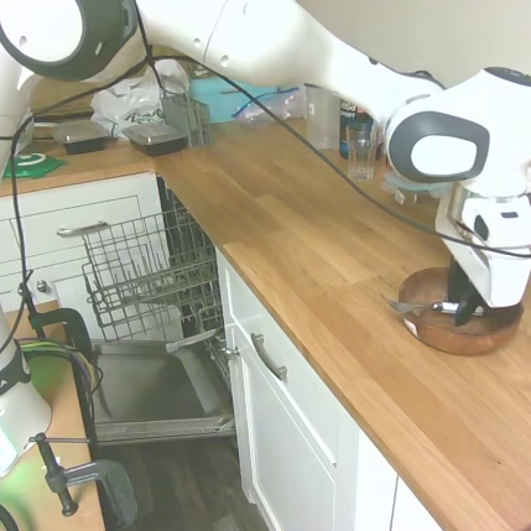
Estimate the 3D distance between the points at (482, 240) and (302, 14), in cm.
31.9
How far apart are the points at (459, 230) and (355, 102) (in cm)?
22.0
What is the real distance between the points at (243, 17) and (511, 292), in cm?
41.5
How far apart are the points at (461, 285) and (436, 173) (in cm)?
22.6
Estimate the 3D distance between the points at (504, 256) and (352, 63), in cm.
29.2
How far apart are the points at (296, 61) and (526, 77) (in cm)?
24.1
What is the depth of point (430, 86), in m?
0.582
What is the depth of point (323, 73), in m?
0.584
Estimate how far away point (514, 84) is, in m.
0.497
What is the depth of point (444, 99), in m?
0.517
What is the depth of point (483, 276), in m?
0.587
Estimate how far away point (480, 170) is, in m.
0.532
